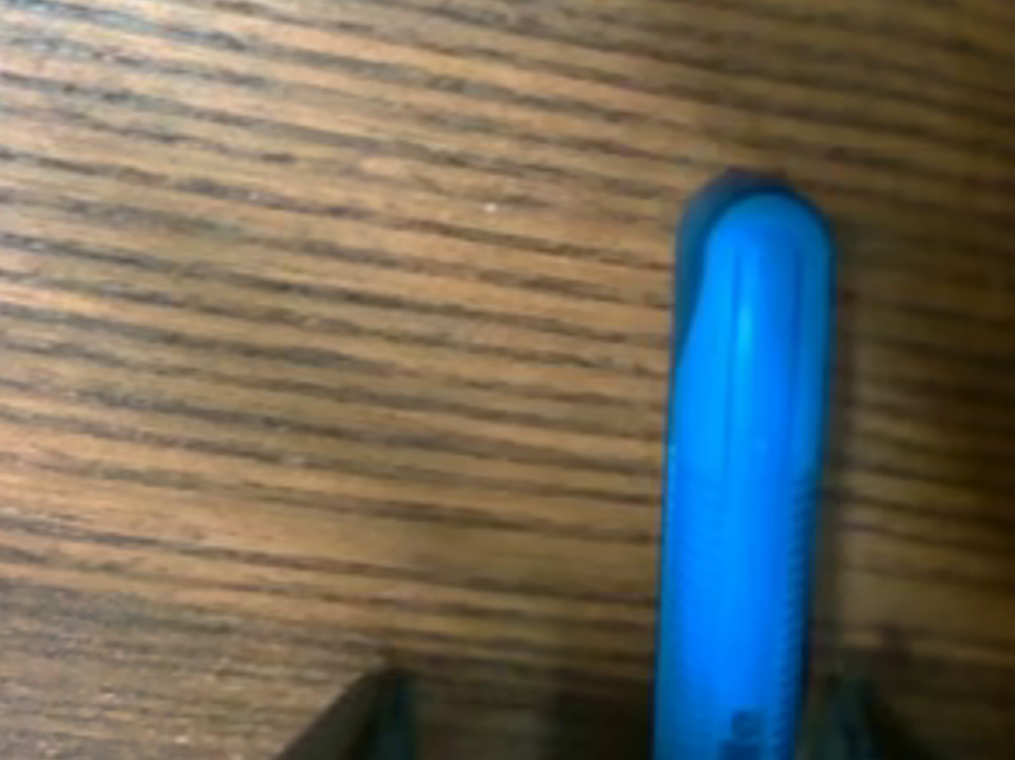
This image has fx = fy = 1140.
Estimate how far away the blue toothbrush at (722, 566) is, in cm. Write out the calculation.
Real size ≈ 1.1 cm
Edge pixels: (662, 563), (809, 572)
Size in pixels = √((809 - 662)² + (572 - 563)²) = 147 px
Depth = focal length × real size / size in pixels = 1140 × 1.1 / 147 = 8.5 cm
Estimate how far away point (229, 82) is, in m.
0.085
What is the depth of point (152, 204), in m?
0.087
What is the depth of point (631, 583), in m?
0.100
